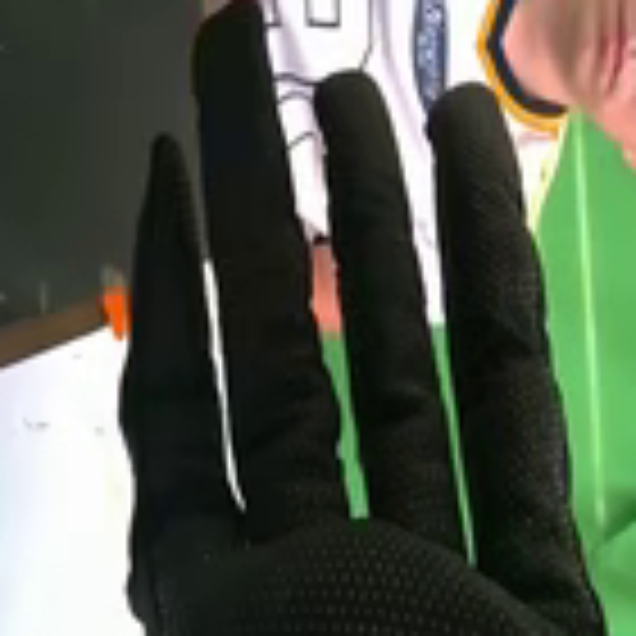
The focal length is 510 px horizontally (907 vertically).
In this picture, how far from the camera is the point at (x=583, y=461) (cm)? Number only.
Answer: 121.8
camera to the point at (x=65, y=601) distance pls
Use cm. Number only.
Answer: 19.0
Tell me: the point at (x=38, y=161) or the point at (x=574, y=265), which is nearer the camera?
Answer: point at (x=38, y=161)
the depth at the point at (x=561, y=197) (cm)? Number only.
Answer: 122.5
